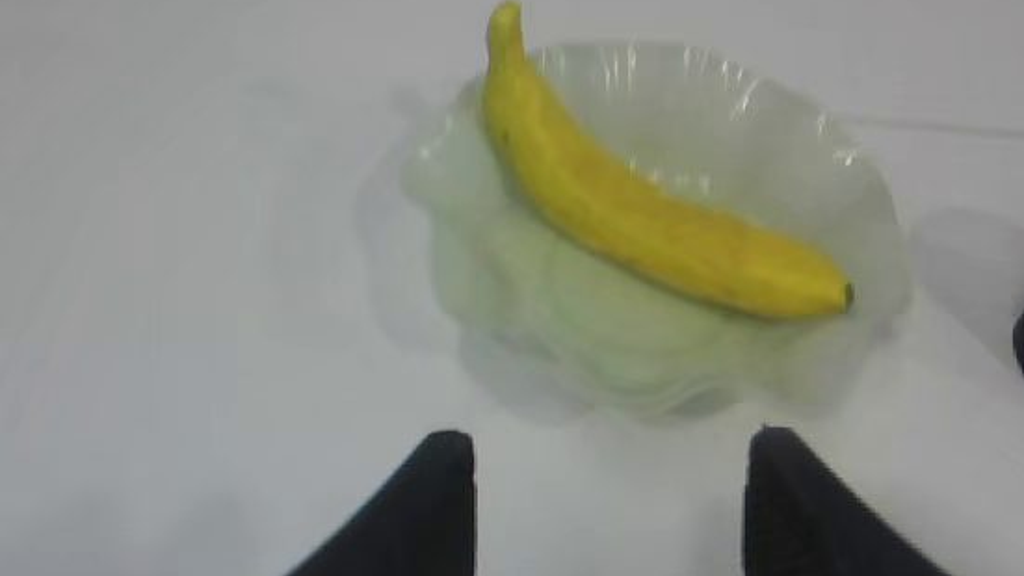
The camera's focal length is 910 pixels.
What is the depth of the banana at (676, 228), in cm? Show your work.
True span ≈ 17.3 cm
Endpoints: (487, 74), (784, 316)
Span in pixels = √((784 − 487)² + (316 − 74)²) = 383 px
Depth = focal length × true span ÷ span in pixels = 910 × 17.3 ÷ 383 = 41.1 cm
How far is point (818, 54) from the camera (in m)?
0.584
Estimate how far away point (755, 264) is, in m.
0.403
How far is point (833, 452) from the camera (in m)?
0.388
